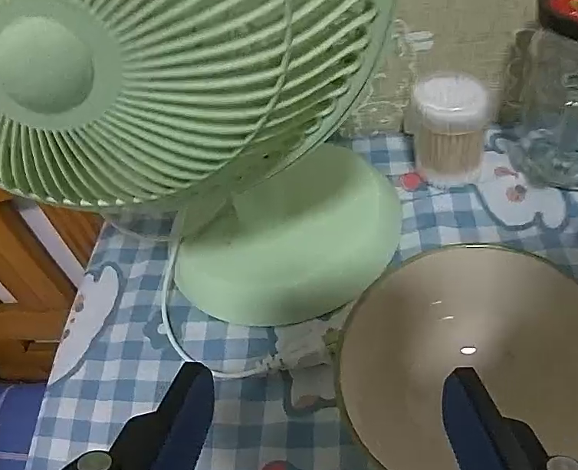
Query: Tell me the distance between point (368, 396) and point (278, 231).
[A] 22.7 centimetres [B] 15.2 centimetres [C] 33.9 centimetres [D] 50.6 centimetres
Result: B
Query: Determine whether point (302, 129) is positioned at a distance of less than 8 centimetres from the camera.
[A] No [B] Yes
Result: A
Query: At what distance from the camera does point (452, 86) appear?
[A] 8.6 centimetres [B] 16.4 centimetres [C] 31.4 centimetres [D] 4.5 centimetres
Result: C
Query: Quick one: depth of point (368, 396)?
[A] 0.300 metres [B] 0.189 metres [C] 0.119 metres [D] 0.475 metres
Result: B
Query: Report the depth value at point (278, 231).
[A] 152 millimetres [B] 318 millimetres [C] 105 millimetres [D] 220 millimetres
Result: B
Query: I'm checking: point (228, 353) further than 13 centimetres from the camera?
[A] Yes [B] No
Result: A
